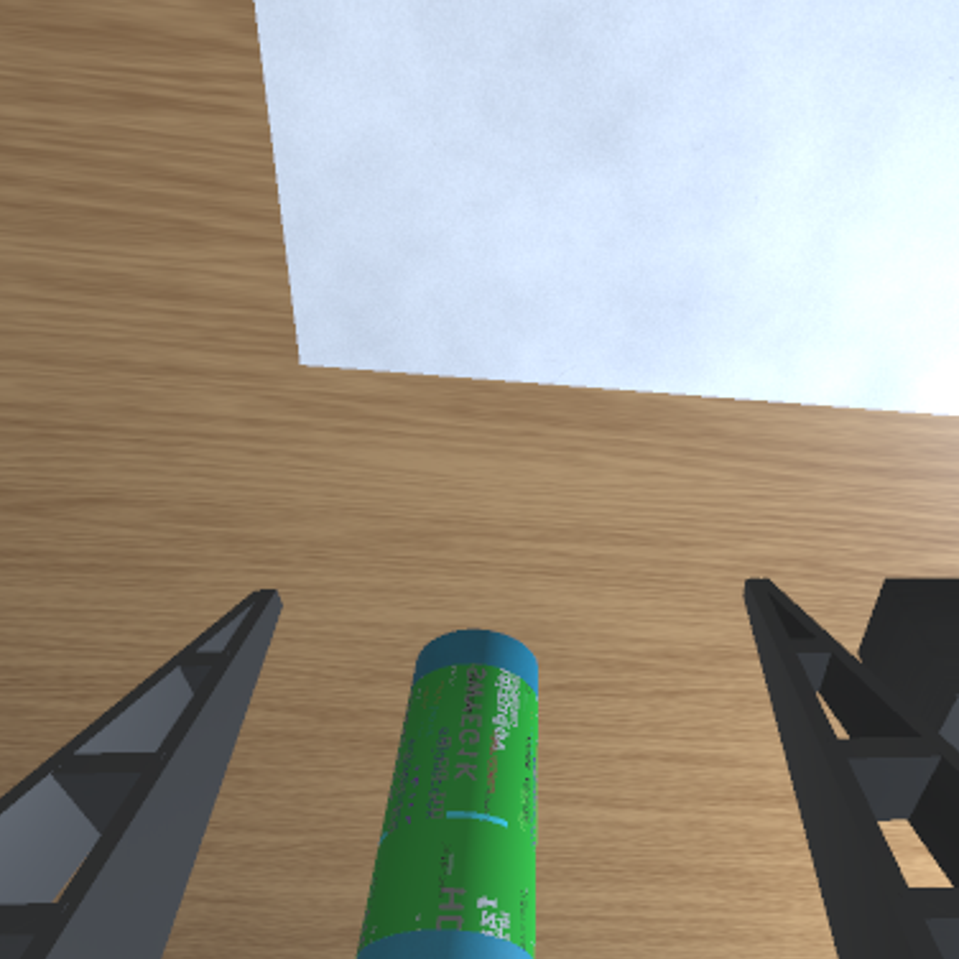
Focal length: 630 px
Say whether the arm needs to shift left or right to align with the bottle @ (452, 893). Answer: Left
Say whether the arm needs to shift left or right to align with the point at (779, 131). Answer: Right
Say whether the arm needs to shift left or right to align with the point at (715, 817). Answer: Right
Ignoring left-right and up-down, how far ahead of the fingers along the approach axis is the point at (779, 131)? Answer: About 7.8 cm
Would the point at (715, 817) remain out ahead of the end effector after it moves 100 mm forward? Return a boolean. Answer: False
